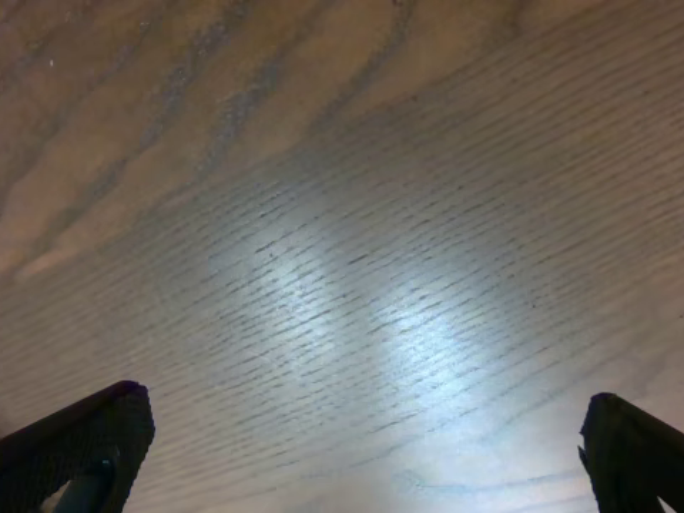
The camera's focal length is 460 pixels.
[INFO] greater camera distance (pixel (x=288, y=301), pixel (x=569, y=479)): Pixel (x=569, y=479)
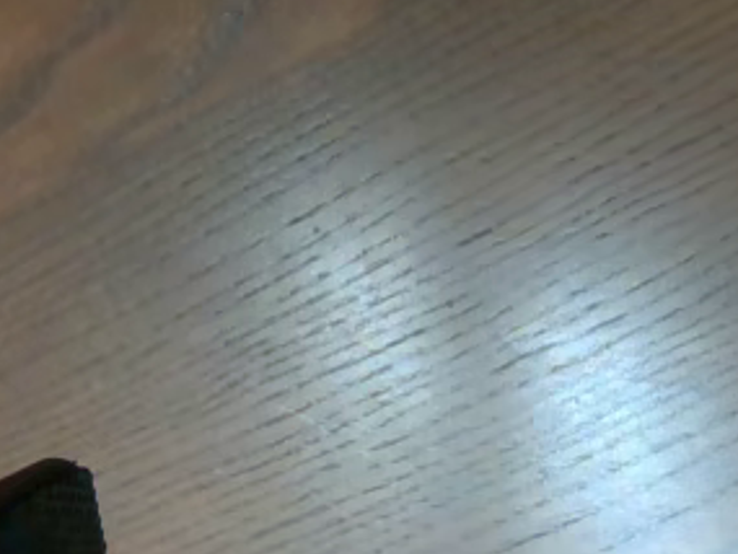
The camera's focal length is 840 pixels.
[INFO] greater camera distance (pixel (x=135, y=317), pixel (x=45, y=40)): Pixel (x=135, y=317)
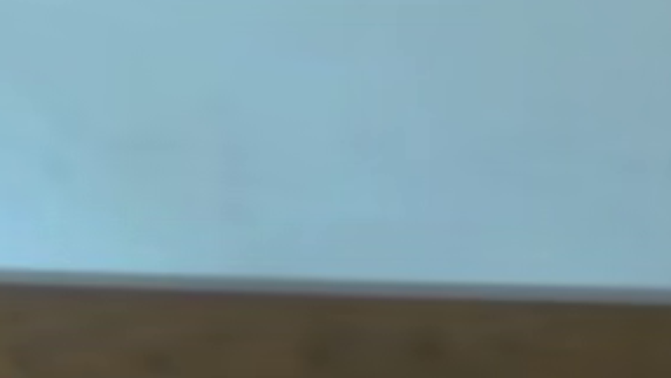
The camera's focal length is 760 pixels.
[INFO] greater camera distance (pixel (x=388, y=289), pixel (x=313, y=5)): Pixel (x=388, y=289)
